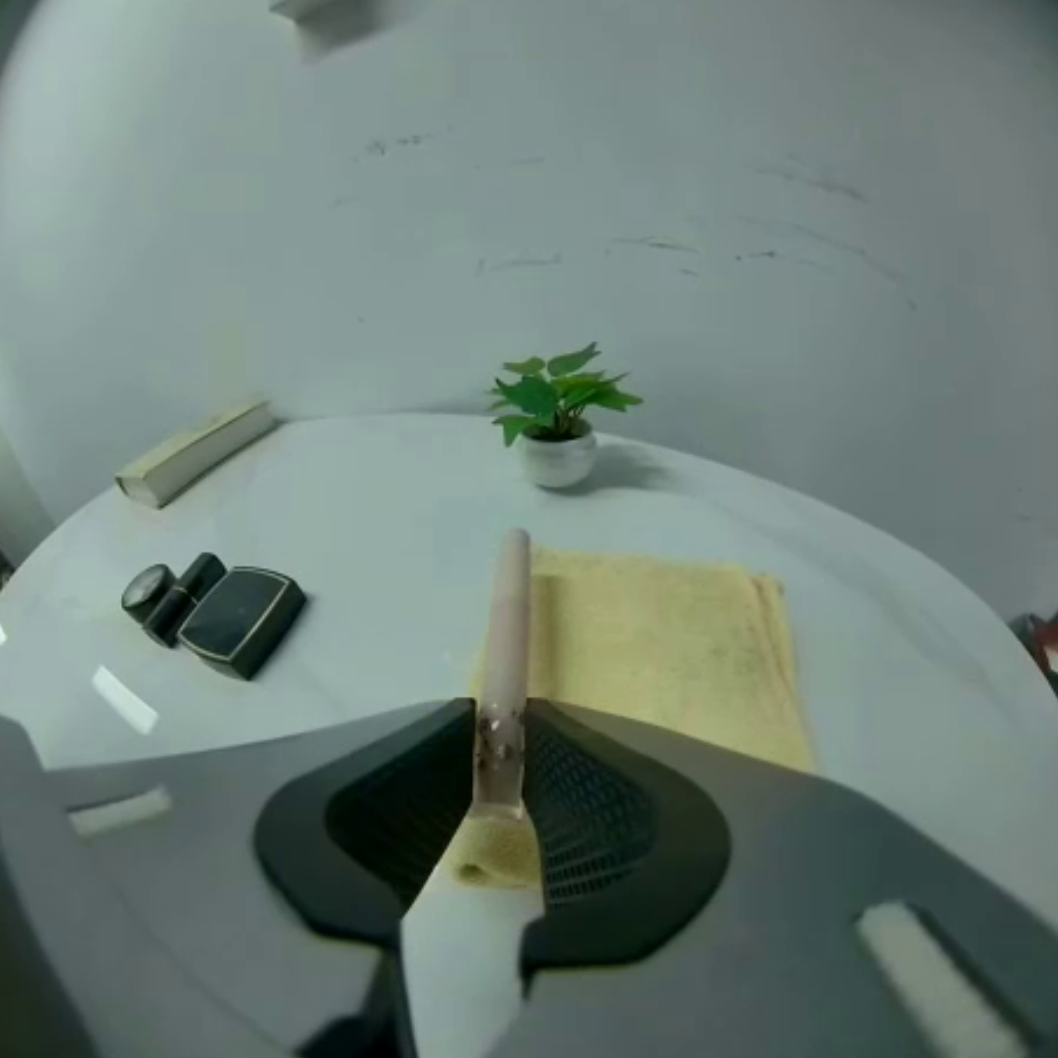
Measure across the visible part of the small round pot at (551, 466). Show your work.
Physical size ~ 5.0 cm
Edge pixels: (523, 464), (592, 455)
Size in pixels = sqrt((592 - 523)**2 + (464 - 455)**2) = 70 px
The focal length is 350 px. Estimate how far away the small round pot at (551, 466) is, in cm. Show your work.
Distance from the camera = focal length * physical size / size in pixels = 350 * 5.0 / 70 = 25.0 cm
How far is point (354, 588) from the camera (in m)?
0.211
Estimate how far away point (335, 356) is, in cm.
41.5
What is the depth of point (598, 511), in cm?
24.7
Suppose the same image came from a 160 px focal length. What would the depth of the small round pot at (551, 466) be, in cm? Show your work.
Distance from the camera = focal length * physical size / size in pixels = 160 * 5.0 / 70 = 11.4 cm
